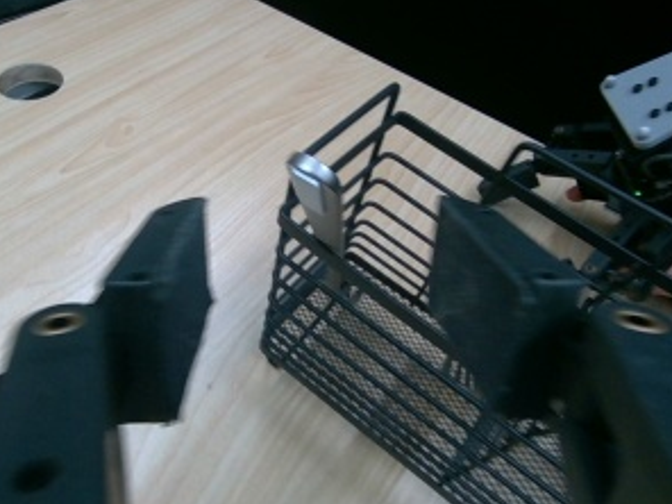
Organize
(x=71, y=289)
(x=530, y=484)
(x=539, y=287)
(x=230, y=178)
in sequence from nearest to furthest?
(x=539, y=287)
(x=530, y=484)
(x=71, y=289)
(x=230, y=178)

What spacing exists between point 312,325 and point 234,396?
57 millimetres

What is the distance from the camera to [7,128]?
13.31 inches

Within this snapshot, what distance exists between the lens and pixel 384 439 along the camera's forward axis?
0.255 metres

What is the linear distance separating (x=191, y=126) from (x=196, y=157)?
36 mm

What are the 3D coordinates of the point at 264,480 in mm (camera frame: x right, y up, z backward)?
(-35, -110, -234)

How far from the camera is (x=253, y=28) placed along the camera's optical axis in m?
0.478

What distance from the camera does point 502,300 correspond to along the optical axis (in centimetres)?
8.5

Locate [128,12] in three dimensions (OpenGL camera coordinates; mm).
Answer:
(-200, 231, -458)

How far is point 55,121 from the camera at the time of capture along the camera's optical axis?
35.1 cm

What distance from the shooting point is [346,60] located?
0.472 meters

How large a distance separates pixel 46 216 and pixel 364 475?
24.5cm

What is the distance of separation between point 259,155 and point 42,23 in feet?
0.826

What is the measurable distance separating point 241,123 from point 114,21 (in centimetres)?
18.2

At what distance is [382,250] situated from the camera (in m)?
0.339

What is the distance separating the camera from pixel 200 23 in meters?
0.468

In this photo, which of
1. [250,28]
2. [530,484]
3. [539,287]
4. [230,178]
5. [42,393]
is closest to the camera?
[42,393]

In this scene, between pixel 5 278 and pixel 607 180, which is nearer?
pixel 5 278

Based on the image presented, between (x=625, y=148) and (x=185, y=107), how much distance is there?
1.007 ft

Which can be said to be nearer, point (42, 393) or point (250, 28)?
point (42, 393)

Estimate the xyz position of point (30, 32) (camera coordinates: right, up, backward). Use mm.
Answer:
(-269, 194, -411)

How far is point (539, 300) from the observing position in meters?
0.079
